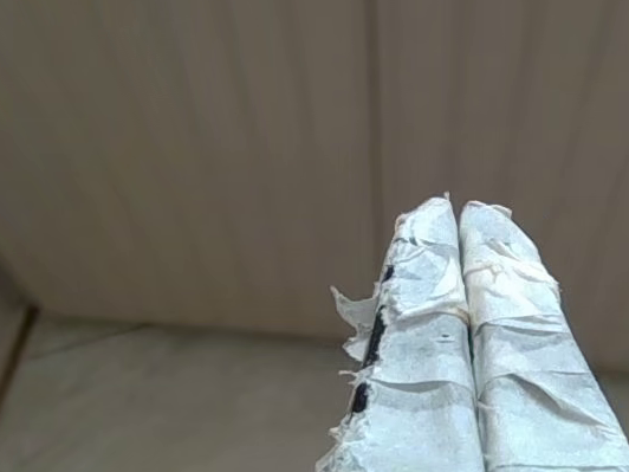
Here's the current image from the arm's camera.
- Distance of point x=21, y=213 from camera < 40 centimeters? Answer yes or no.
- No
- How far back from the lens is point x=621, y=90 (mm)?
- Roughly 532 millimeters from the viewpoint.
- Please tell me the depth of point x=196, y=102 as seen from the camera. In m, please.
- About 0.614 meters from the camera.
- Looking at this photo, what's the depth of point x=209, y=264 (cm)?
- About 81.9 centimeters.
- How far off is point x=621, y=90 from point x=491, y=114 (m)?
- Somewhere around 0.094 meters.
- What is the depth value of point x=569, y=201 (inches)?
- I'd say 25.2 inches.
